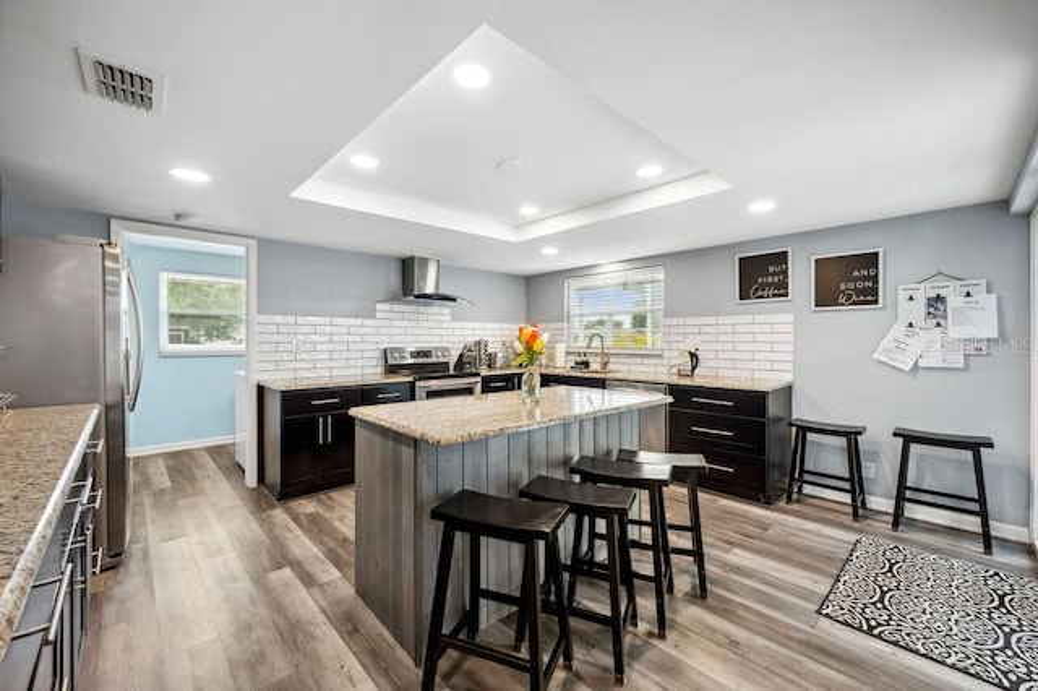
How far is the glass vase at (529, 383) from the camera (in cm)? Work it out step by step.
Opposite edges: (531, 365), (530, 406)
Actual size ~ 22.3 cm
Size in the image = sqrt((531 - 530)**2 + (406 - 365)**2) = 41 px
Focal length ~ 440 px
Depth = focal length * actual size / size in the image = 440 * 22.3 / 41 = 239.3 cm
